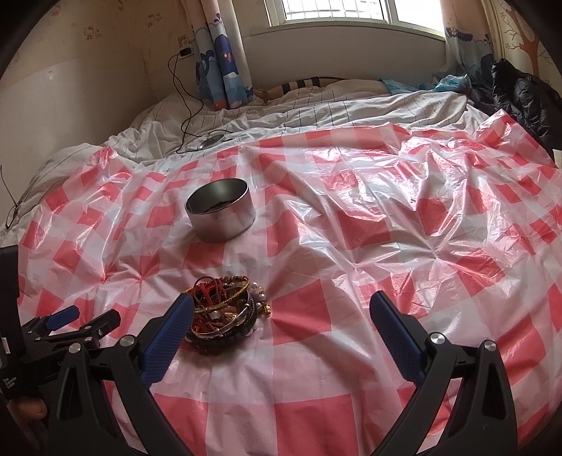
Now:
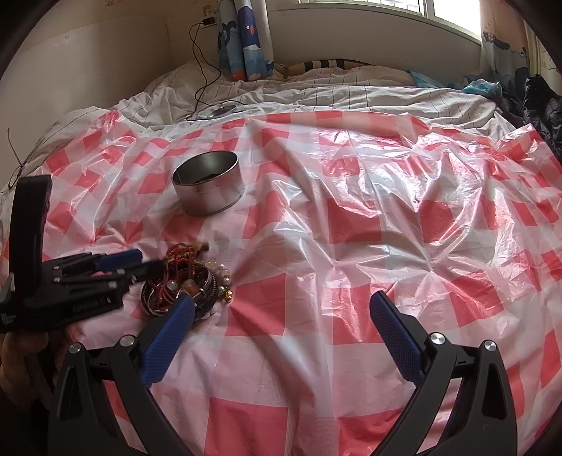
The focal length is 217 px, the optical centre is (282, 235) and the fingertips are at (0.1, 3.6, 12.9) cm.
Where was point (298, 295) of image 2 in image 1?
[337, 294]
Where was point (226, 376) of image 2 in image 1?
[288, 379]
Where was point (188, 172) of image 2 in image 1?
[198, 201]
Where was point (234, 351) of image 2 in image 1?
[288, 356]
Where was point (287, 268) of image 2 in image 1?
[320, 275]
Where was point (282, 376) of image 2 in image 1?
[339, 366]
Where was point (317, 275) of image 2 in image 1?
[348, 276]
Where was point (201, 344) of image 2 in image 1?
[252, 358]
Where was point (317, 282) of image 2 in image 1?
[350, 281]
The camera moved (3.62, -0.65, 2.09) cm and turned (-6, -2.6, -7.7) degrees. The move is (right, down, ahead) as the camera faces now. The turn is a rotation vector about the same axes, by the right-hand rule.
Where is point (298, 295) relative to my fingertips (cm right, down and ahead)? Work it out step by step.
Same point in image 1: (337, 294)
Lens distortion: small
Without the rotation = (337, 294) rotated by (6, 2.6, 7.7) degrees = (339, 278)
Disparity in x = 339 - 298 = 41 px
Pixels from centre = 339 - 282 = 57 px
Depth = (focal length * move right - pixels from centre * move ahead) / disparity = (217 * 3.62 - 57 * 2.09) / 41 = (785.54 - 119.13) / 41 = 666.41 / 41 = 16.3 cm
Right of the camera = (x - centre x) * depth / focal length = (298 - 282) * 16.3 / 217 = 1.2 cm
Down from the camera = (y - centre y) * depth / focal length = (295 - 235) * 16.3 / 217 = 4.5 cm
From the fingertips = (right, down, depth) - fingertips = (1.2, 4.5, 16.3) - (0.1, 3.6, 12.9) = (1.1, 0.9, 3.4) cm
Between the fingers? no
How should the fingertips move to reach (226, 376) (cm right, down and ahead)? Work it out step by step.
Same point in image 1: (288, 379)
Lens distortion: too large to triangulate
Depth ≈ 12.9 cm
Right of the camera ≈ -4.1 cm
Down from the camera ≈ 10.3 cm
From the fingertips = (right, down, depth) - fingertips = (-4.1, 10.3, 12.9) - (0.1, 3.6, 12.9) = (-4.2, 6.7, 0.0) cm
Between the fingers? no
